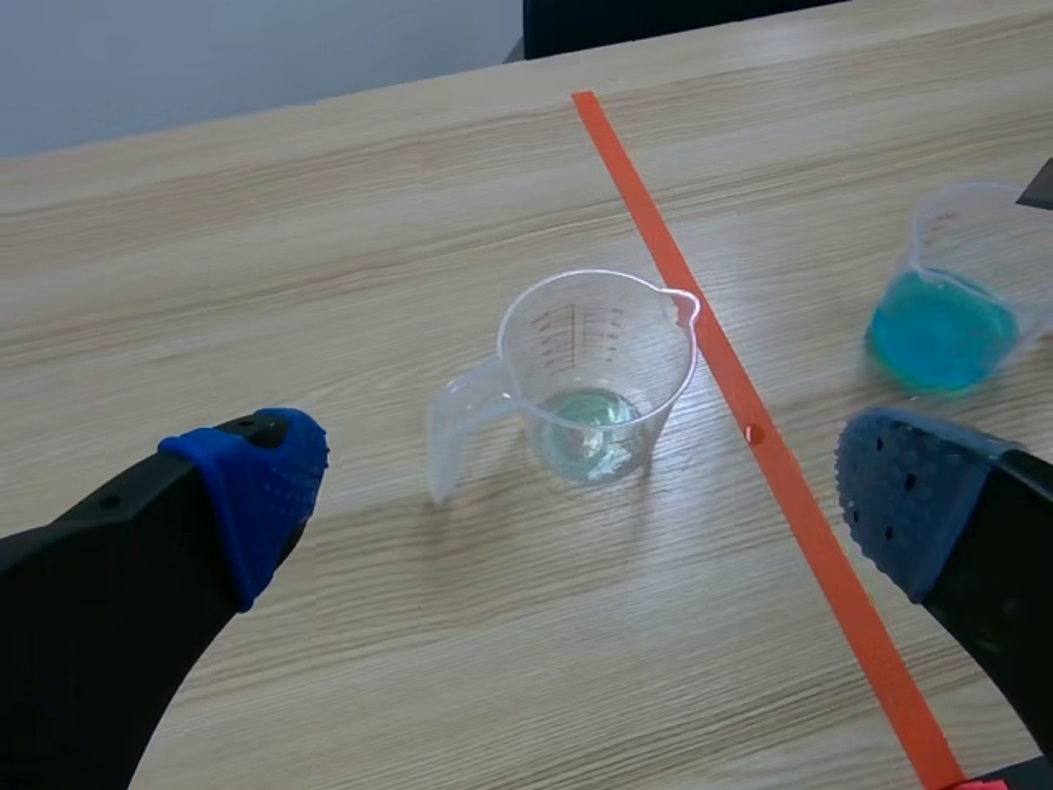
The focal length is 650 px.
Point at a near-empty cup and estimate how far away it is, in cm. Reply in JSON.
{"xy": [586, 385], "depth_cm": 39.0}
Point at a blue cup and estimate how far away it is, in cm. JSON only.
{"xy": [941, 311], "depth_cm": 33.5}
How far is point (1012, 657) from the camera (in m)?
0.079
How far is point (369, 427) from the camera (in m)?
0.386
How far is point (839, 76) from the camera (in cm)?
55.3
